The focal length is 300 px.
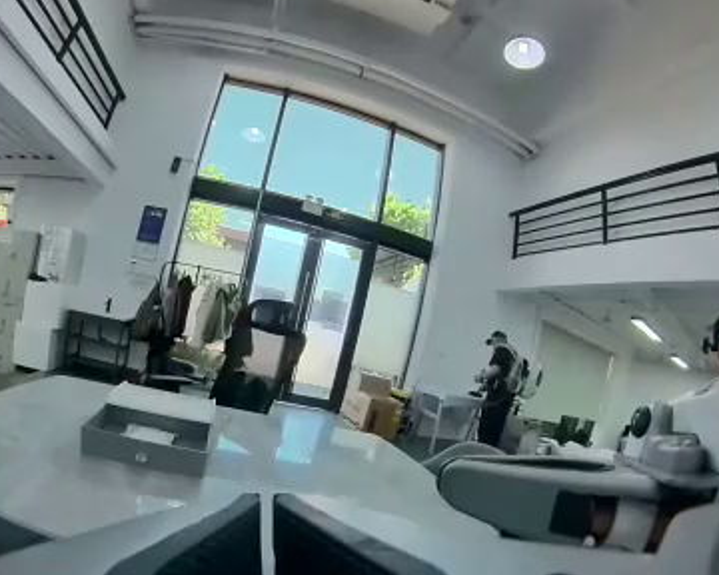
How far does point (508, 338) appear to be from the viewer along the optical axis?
483.7 centimetres

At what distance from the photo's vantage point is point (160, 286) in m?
2.938

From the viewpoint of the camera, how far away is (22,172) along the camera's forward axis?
2364 mm

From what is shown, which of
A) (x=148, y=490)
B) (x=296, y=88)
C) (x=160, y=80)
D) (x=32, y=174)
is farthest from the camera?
(x=296, y=88)

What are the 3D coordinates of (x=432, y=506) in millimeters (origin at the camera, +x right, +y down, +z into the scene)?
(184, 451, 561)

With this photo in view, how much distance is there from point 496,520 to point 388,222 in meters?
4.527

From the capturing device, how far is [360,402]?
342.2 cm

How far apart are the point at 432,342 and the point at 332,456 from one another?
12.271 feet

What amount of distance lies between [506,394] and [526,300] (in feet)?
8.147

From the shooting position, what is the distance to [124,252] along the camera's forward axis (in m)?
2.846

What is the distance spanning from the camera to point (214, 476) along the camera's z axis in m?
0.430

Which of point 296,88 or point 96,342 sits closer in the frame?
point 96,342

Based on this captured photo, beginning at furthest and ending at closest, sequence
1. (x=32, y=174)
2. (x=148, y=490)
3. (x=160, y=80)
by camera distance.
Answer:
(x=160, y=80) → (x=32, y=174) → (x=148, y=490)

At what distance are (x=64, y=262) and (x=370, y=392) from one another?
3912 mm

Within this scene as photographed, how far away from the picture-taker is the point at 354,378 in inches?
152.34

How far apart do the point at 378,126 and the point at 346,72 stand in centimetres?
92.5

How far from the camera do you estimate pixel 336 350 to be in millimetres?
4013

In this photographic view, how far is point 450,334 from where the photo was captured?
4.409 metres

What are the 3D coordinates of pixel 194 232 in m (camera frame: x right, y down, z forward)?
(-2.013, -0.771, 3.453)

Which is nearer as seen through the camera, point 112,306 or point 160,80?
point 112,306

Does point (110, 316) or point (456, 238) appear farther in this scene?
point (456, 238)

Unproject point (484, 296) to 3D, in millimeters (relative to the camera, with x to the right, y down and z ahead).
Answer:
(1888, 97, 4716)

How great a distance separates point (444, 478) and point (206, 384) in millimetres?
3489
